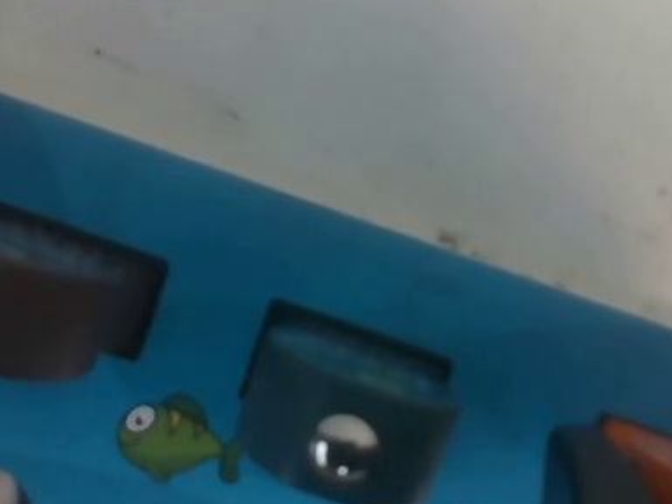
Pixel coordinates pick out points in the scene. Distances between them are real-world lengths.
Prompt: Quick check: how far is the point at 529,377 from the point at 100,379? Roughly is fine.
Response: 6 centimeters

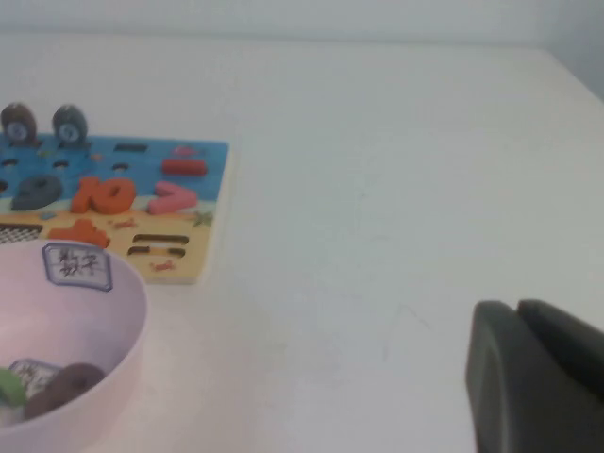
Prompt: Quick check: how far is the point at 265,277 from the point at 354,170? Roughly is fine.
Response: 15 centimeters

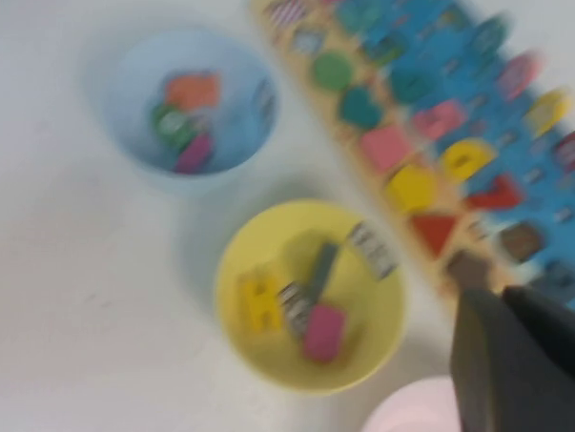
Prompt: Quick check: how far is the point at 351,174 from the point at 1,92? Roughly is fine.
Response: 27 centimeters

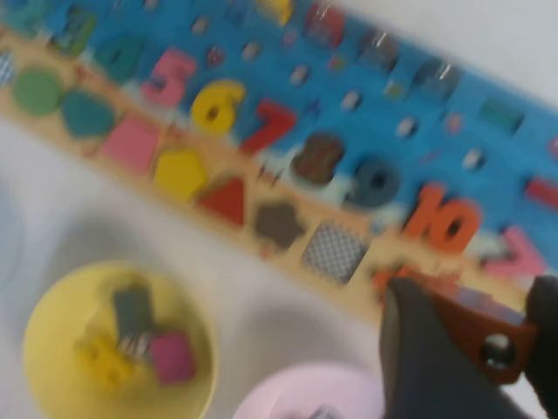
Prompt: Quick check: how far is the point at 401,399 from the point at 309,43? Roughly is fine.
Response: 31 centimeters

